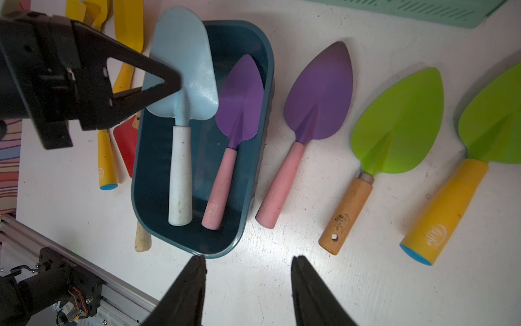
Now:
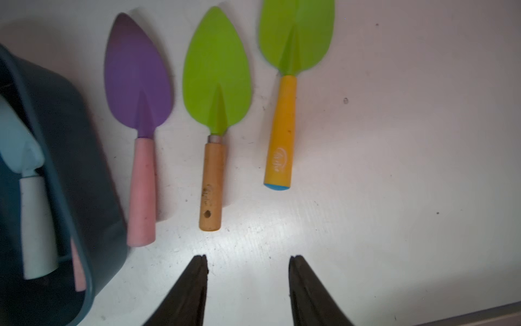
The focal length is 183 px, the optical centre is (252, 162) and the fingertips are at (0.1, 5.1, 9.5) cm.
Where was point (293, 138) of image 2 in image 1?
[457, 223]
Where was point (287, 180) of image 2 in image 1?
[434, 258]
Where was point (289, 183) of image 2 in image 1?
[433, 261]
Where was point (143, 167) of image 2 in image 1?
[292, 167]
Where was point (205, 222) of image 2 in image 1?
[330, 243]
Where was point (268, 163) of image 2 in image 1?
[418, 231]
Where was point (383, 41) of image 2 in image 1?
out of view
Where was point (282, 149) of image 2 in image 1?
[443, 228]
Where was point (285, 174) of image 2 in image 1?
[435, 252]
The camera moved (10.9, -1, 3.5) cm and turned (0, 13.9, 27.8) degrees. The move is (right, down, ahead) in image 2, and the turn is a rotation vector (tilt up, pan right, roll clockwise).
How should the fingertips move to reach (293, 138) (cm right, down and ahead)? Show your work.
Match in image 1: (457, 223)
Lens distortion: small
Without the rotation = (457, 223) rotated by (0, -13.9, -27.8) degrees = (381, 138)
Shift in x = 381 − 293 = 88 px
Pixels from centre = 381 − 252 = 129 px
Depth = (focal length × move right − pixels from centre × move ahead) ÷ shift = (183 × 10.9 − 129 × 3.5) ÷ 88 = (1994.7 − 451.5) ÷ 88 = 1543.2 ÷ 88 = 17.5 cm
Right of the camera ≈ 3.9 cm
Down from the camera ≈ -2.1 cm
From the fingertips = (right, down, depth) − fingertips = (3.9, -2.1, 17.5) − (0.1, 5.1, 9.5) = (3.8, -7.2, 8.0) cm
Would closing now pinch that exact spot? no
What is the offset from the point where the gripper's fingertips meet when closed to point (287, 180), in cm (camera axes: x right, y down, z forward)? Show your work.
Match in image 1: (434, 258)
Lens distortion: small
Without the rotation = (434, 258) rotated by (0, -13.9, -27.8) degrees = (380, 171)
Shift in x = 380 − 287 = 93 px
Pixels from centre = 380 − 252 = 128 px
Depth = (focal length × move right − pixels from centre × move ahead) ÷ shift = (183 × 10.9 − 128 × 3.5) ÷ 93 = (1994.7 − 448) ÷ 93 = 1546.7 ÷ 93 = 16.6 cm
Right of the camera = (x − centre x) × depth ÷ focal length = (287 − 252) × 16.6 ÷ 183 = 3.2 cm
Down from the camera = (y − centre y) × depth ÷ focal length = (180 − 162) × 16.6 ÷ 183 = 1.6 cm
From the fingertips = (right, down, depth) − fingertips = (3.2, 1.6, 16.6) − (0.1, 5.1, 9.5) = (3.1, -3.5, 7.1) cm
Would closing now pinch that exact spot? no
